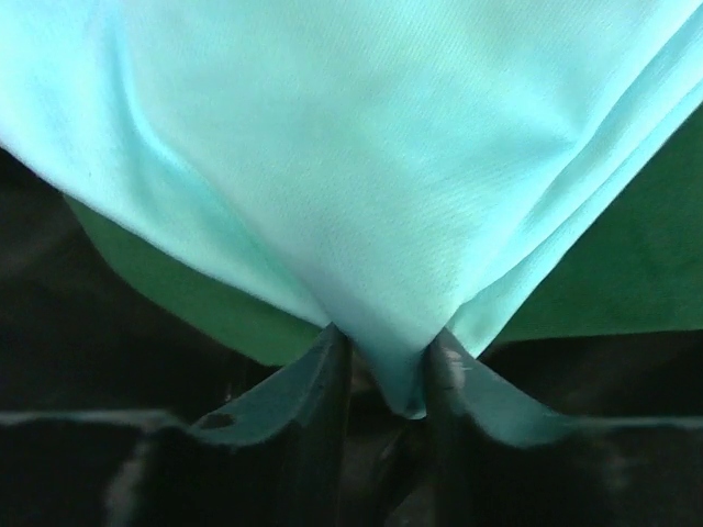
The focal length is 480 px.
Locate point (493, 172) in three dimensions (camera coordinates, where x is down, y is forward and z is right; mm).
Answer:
(-22, 114, 35)

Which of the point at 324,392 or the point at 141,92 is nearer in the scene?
the point at 324,392

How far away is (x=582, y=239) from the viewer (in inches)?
4.80

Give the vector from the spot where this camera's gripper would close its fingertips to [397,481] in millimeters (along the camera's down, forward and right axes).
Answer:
(70, 43, 8)

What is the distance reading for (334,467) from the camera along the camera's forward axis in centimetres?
10.3

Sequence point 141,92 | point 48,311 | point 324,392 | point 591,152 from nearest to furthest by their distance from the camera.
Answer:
point 324,392 → point 591,152 → point 141,92 → point 48,311

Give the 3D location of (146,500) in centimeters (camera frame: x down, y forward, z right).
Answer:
(1.7, 3.4, -1.4)

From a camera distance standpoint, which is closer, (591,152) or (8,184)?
(591,152)

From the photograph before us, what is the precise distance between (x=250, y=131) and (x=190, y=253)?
1.62 inches

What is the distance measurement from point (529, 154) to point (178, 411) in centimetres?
17.3

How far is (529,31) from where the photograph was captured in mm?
109

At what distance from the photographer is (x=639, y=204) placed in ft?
0.374

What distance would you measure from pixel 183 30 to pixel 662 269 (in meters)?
0.138

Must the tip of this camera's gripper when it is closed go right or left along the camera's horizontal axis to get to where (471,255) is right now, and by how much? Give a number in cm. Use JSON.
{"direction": "right", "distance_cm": 1.9}

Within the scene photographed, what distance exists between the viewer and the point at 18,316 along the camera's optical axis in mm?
195

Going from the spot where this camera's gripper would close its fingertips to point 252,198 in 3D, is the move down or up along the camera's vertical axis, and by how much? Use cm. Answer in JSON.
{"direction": "up", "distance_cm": 3.7}

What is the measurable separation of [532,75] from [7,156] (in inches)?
8.83

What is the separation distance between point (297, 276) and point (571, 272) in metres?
0.076

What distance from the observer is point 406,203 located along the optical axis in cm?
11.9

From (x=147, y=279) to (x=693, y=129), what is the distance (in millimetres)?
175

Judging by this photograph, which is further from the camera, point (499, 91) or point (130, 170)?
point (130, 170)

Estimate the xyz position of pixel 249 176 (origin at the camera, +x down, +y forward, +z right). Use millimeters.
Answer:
(-24, 131, -27)

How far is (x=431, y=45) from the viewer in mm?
115

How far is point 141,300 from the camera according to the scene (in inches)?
8.59

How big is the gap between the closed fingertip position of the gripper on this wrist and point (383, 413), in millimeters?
83

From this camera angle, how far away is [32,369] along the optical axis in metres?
0.185

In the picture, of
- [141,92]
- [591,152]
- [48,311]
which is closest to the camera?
[591,152]
